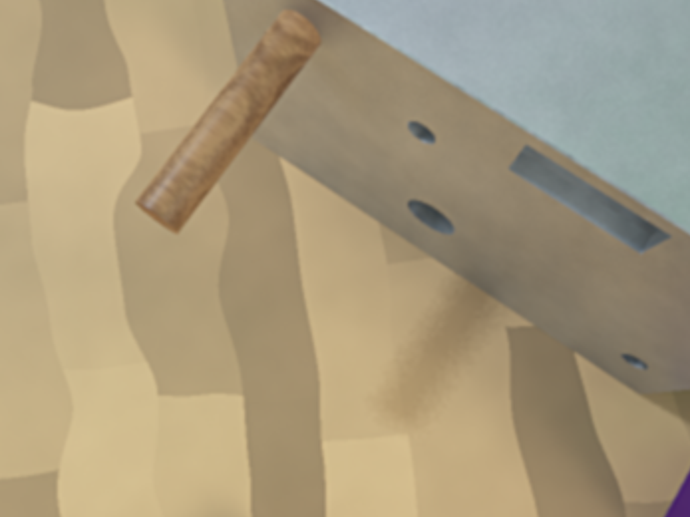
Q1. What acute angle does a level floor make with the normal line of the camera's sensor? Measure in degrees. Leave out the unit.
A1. 76

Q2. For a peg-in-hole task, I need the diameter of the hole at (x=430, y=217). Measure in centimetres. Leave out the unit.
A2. 1.9

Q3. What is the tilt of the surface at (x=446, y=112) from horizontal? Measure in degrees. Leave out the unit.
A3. 90

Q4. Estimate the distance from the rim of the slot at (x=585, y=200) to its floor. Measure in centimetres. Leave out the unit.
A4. 0.6

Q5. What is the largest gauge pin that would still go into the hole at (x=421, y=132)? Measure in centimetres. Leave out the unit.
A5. 0.9

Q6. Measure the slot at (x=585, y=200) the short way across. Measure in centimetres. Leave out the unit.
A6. 1.5

